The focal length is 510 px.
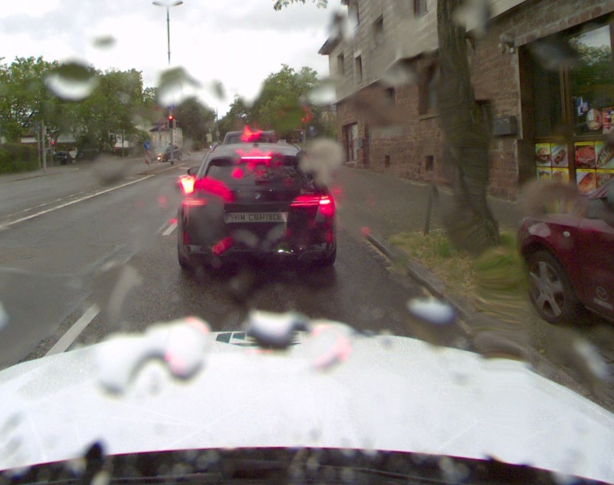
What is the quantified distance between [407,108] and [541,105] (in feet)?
21.5

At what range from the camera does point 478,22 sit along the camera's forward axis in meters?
10.6

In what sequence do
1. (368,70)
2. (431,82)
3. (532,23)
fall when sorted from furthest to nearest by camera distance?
(368,70) > (431,82) > (532,23)

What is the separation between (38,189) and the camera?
1702cm

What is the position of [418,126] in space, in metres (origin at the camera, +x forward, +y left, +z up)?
(15.37, -3.30, 3.48)

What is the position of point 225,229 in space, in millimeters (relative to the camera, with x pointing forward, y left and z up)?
(5458, 897, 143)

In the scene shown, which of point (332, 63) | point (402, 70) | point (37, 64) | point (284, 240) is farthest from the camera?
point (37, 64)

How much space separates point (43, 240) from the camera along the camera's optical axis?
778 centimetres

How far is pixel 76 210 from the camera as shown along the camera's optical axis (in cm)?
1108

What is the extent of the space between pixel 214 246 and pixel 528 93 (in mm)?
7441

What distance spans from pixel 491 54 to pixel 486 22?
65cm

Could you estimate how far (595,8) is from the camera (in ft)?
25.0

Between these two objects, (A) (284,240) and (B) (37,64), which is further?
(B) (37,64)

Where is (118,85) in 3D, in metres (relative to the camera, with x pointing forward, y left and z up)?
(53.59, 21.58, 17.38)

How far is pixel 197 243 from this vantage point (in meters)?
5.43

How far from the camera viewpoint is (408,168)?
16294 millimetres

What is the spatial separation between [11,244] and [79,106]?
50.5 meters

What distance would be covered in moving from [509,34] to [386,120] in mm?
9187

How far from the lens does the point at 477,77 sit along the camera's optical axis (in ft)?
37.7

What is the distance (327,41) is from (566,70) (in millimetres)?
17174

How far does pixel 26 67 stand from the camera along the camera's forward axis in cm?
5030

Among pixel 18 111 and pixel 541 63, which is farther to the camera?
pixel 18 111

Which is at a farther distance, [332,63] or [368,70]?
[332,63]
